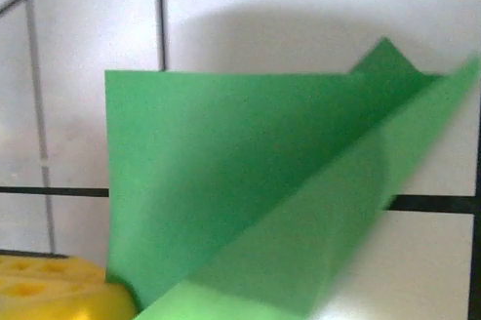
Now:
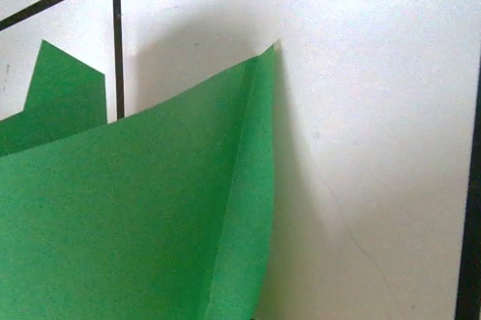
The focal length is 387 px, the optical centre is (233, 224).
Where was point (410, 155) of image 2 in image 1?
[433, 3]
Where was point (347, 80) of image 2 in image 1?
out of view
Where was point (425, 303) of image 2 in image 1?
[452, 133]
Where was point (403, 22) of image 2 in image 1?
out of view
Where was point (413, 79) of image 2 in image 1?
out of view
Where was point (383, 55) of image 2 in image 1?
out of view
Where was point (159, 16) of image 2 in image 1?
out of view
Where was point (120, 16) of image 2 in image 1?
out of view
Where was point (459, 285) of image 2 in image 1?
out of view
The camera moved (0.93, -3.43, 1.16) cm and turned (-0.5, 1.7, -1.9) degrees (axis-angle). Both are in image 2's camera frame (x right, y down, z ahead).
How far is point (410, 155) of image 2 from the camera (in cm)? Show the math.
Same point in image 1: (433, 3)
Lens distortion: small
Corrected for the turn = (433, 3) rotated by (0.5, -1.7, 1.9) degrees = (427, 8)
Shift in y = 8 - 155 = -147 px
Pixels from centre = 8 - 224 = -216 px
Depth = (focal length · move down - pixels from centre · move ahead) / shift = (387 · (-3.43) - (-216) · 1.16) / (-147) = (-1327.41 - (-250.56)) / (-147) = -1076.85 / (-147) = 7.3 cm
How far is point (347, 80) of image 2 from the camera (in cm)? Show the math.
Same point in image 1: out of view, so can't triangulate
Depth ≈ 7.7 cm
